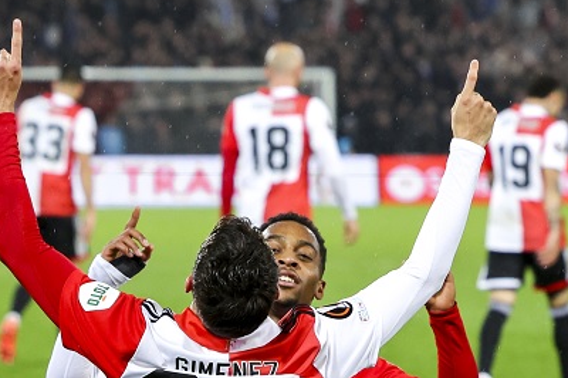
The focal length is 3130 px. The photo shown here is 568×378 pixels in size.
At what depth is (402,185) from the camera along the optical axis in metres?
49.0

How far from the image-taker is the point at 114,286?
7.53 m

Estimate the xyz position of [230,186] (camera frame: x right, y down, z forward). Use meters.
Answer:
(-0.33, -0.01, 19.40)

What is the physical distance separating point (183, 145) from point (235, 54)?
765 centimetres

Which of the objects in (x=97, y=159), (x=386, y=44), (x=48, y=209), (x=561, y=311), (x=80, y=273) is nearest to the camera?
(x=80, y=273)

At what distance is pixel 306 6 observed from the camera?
60728 mm

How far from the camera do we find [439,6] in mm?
60720

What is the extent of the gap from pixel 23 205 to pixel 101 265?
640 mm

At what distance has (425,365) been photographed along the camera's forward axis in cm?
2163

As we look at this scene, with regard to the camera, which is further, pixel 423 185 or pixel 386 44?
pixel 386 44

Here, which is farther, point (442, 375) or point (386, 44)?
point (386, 44)

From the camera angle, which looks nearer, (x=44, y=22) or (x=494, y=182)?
(x=494, y=182)

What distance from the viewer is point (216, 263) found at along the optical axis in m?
6.67

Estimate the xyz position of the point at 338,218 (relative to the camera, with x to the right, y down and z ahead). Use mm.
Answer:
(784, 417, 44868)

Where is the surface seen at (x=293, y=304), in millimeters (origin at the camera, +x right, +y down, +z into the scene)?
(26, 322, 8704)

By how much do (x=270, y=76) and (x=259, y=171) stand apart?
2.00 feet

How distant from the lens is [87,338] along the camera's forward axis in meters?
6.83

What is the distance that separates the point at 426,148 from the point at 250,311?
158 feet

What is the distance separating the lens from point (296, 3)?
6116 centimetres

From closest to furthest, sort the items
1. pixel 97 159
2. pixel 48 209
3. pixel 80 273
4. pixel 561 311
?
pixel 80 273 < pixel 561 311 < pixel 48 209 < pixel 97 159

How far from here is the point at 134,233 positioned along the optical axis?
7.55 m

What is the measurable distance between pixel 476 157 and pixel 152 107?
4517cm

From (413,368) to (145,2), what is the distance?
3992 cm
